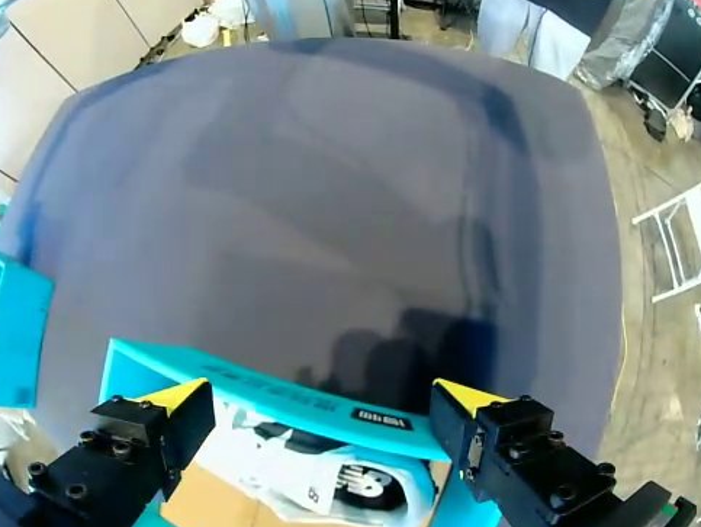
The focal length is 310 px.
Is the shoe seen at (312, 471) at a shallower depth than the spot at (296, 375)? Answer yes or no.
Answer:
Yes
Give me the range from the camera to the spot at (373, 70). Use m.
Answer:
Roughly 0.475 m.
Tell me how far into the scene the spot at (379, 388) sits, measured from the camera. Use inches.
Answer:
The spot at (379, 388) sits about 12.8 in away.
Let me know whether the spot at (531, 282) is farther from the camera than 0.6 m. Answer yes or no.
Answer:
No
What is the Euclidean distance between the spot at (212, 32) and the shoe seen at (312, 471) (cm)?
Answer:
Close to 279.2 cm.
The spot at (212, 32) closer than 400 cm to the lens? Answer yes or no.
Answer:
Yes
